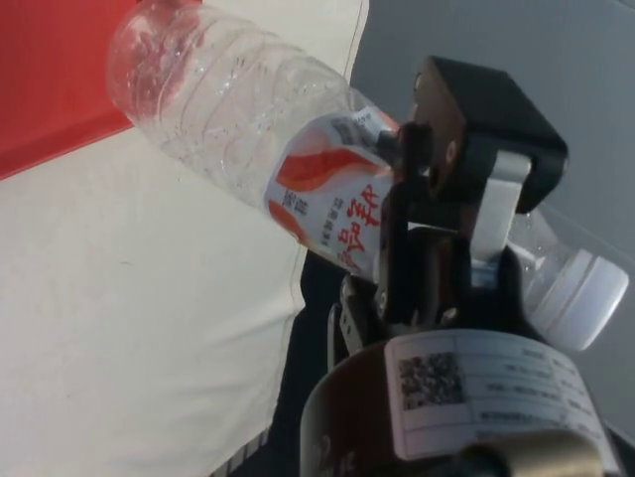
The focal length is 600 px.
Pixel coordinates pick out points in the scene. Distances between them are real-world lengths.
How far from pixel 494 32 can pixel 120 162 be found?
0.95m

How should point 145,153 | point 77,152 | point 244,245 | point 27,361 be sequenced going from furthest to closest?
point 244,245 > point 27,361 > point 145,153 > point 77,152

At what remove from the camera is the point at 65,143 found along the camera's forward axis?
401 mm

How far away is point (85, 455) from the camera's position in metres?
0.69

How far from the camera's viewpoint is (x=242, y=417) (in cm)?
100.3

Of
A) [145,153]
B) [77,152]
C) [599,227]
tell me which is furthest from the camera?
[599,227]

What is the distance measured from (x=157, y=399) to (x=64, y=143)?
42.4cm

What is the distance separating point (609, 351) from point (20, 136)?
124.5cm

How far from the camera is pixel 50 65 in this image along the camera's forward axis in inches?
14.63

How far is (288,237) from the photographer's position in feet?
2.45

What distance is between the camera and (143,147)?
475mm

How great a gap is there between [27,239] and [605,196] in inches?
42.11

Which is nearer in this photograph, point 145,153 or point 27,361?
point 145,153

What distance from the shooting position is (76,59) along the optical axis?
0.38 m

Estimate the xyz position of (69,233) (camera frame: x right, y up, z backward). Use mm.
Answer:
(-193, 13, -471)

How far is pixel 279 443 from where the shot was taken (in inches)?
45.72

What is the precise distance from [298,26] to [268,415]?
0.76 meters

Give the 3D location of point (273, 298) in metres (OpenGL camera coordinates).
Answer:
(-0.063, -0.067, -0.813)

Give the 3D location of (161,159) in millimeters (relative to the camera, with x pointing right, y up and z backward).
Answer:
(-130, 74, -498)

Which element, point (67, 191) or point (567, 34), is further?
point (567, 34)

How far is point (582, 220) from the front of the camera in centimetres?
123.0

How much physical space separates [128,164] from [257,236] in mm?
232
